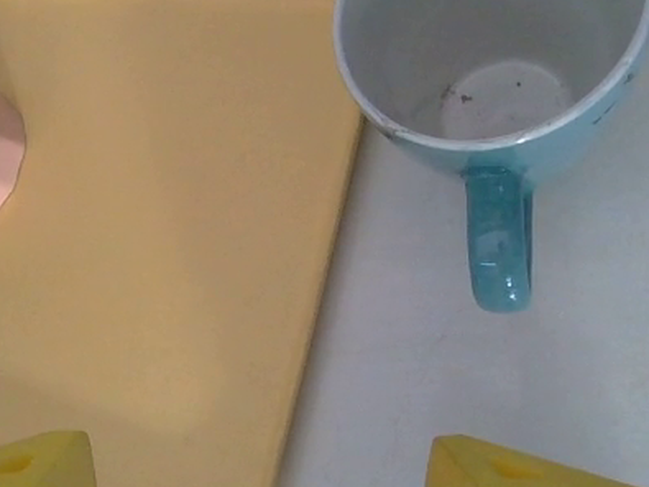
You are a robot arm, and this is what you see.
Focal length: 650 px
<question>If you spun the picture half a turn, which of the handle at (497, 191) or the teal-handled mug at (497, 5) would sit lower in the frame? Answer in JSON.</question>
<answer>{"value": "the teal-handled mug"}</answer>
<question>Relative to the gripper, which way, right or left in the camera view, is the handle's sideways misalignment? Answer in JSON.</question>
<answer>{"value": "right"}</answer>
